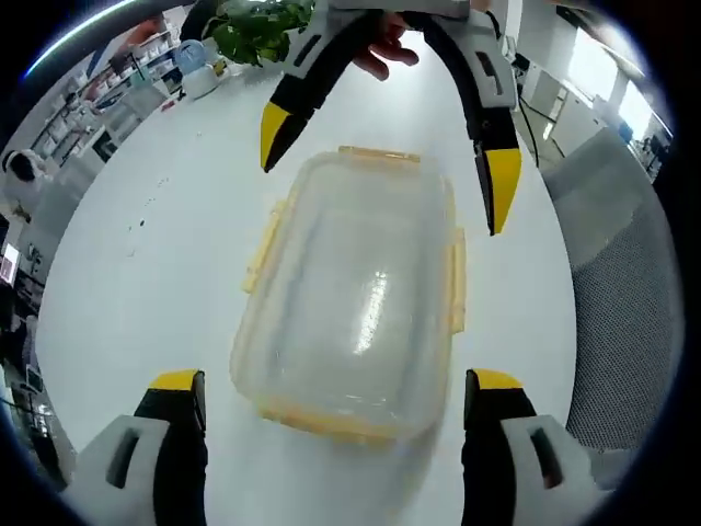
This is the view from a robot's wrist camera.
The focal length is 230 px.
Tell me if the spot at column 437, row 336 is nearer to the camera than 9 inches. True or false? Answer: true
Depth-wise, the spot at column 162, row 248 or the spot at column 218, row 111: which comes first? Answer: spot at column 162, row 248
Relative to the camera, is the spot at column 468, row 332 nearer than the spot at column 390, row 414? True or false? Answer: false
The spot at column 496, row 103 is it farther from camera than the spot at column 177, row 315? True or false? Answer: false
